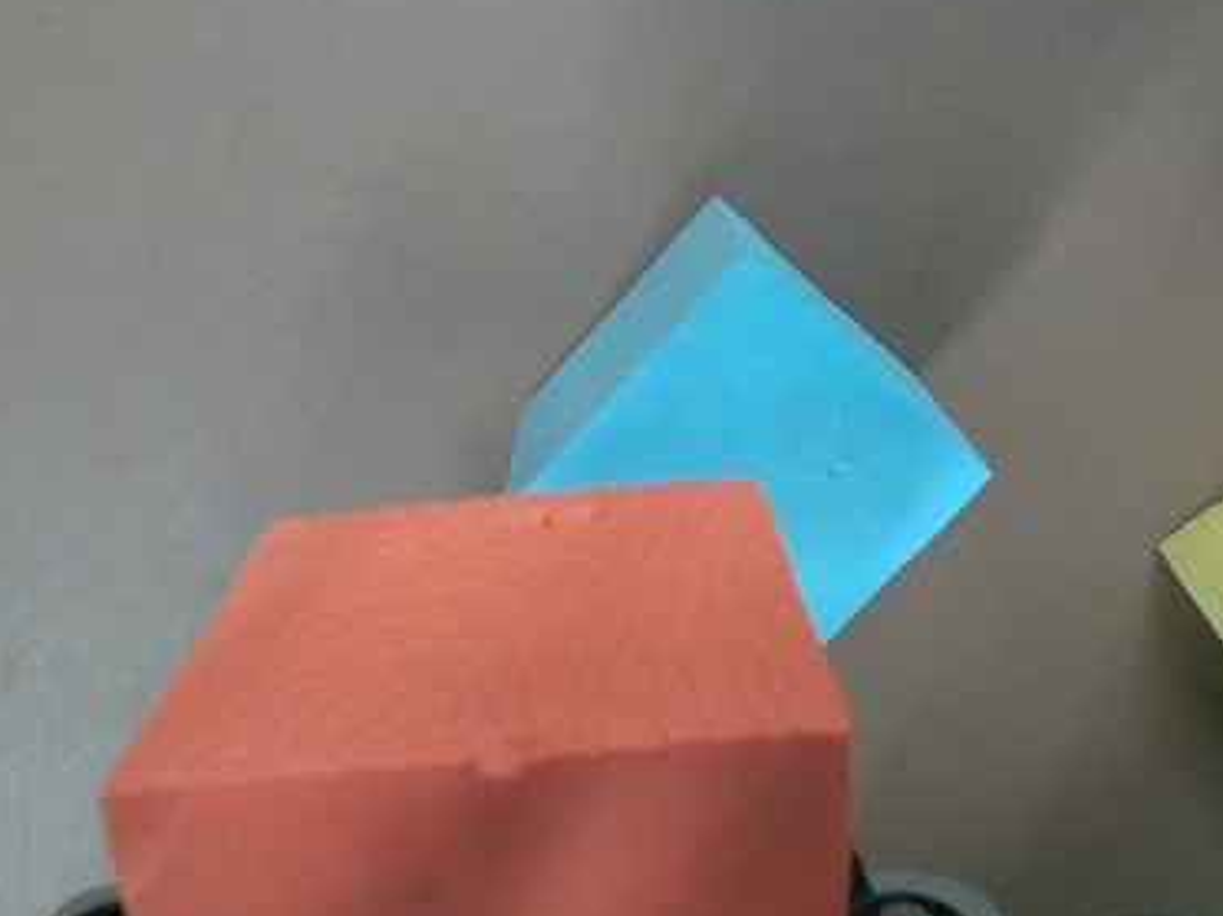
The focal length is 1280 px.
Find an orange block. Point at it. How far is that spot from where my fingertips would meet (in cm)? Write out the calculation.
Where the fingertips would meet: at (540, 792), depth ≈ 16.4 cm
Orange block: at (479, 802), depth ≈ 10.6 cm
Ahead = object depth − fingertip depth = 10.6 − 16.4 = -5.8 cm
Right of the fingertips ≈ -0.1 cm
Down from the fingertips ≈ -2.0 cm
Straight-line distance = √(ahead² + right² + down²) = √((-5.8)² + (-0.1)² + (-2.0)²) = 6.1 cm
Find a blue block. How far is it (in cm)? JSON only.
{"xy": [723, 370], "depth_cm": 20.6}
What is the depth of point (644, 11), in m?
0.250
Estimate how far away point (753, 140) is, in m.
0.257
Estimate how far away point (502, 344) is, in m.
0.266
